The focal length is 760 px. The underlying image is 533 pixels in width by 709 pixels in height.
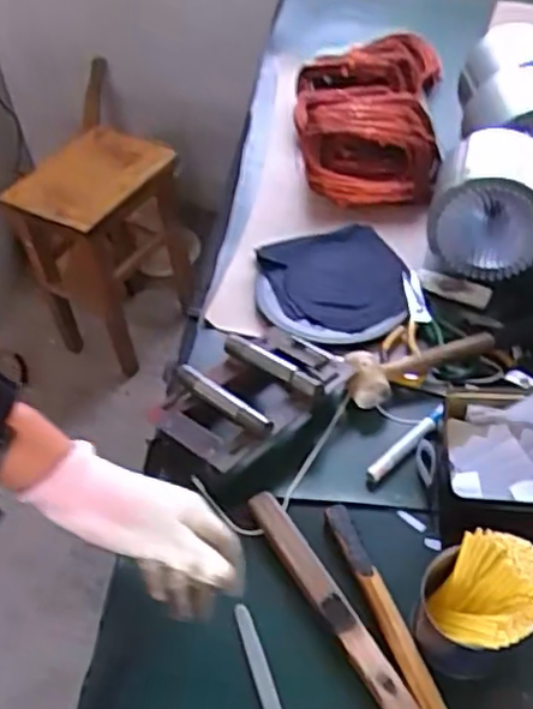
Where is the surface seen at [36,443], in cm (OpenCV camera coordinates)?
(-14.3, 5.8, 49.2)

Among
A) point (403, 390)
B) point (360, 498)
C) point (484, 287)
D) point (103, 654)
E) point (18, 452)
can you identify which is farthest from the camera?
point (484, 287)

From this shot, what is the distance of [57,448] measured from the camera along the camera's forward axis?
496mm

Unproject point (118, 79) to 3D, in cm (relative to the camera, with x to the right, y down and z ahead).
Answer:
(-37.7, -70.4, 221.5)

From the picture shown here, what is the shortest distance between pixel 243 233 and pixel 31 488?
2.189ft

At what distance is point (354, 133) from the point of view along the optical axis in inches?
44.77

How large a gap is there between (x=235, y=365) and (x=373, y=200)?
37.5cm

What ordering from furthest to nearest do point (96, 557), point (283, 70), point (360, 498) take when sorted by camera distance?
point (96, 557) → point (283, 70) → point (360, 498)

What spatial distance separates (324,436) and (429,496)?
0.469 feet

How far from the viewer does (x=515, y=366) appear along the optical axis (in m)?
0.892

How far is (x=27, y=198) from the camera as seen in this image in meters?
1.684

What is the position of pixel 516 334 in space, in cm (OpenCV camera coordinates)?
(30.0, -2.5, 89.8)

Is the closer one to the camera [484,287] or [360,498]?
[360,498]

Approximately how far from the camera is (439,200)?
95.6cm

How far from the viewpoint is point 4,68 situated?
2.155 meters

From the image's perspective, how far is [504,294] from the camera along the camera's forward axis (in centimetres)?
96.4

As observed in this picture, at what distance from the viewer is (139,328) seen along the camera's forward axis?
2079mm

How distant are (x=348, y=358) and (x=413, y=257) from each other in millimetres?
233

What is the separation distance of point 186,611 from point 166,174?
1.323 metres

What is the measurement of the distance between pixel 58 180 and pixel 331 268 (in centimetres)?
102.1

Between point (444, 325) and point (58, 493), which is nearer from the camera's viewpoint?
point (58, 493)

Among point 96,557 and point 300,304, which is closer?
point 300,304

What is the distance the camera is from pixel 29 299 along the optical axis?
198.5cm
